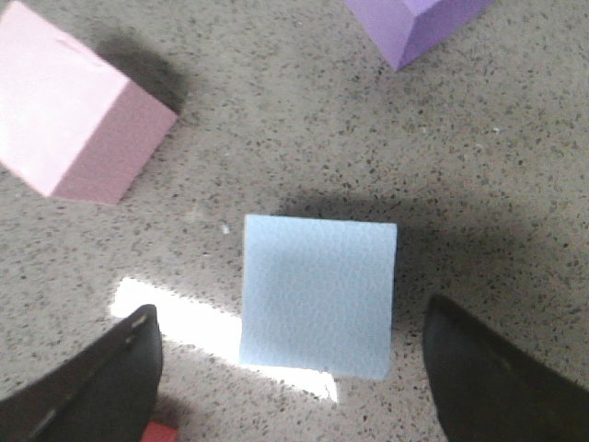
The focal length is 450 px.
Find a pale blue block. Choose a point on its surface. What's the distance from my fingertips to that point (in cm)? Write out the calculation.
Where the fingertips would meet: at (303, 334), depth ~ 11.7 cm
Pale blue block: at (317, 275), depth ~ 16.9 cm
Forward = object depth - fingertip depth = 16.9 - 11.7 = 5.2 cm
Right of the fingertips ~ 0.7 cm
Down from the fingertips ~ -0.8 cm
Straight-line distance = sqrt(forward**2 + right**2 + down**2) = sqrt(5.2**2 + 0.7**2 + (-0.8)**2) = 5.3 cm
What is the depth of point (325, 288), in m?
0.169
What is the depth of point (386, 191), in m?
0.234
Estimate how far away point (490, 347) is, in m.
0.088
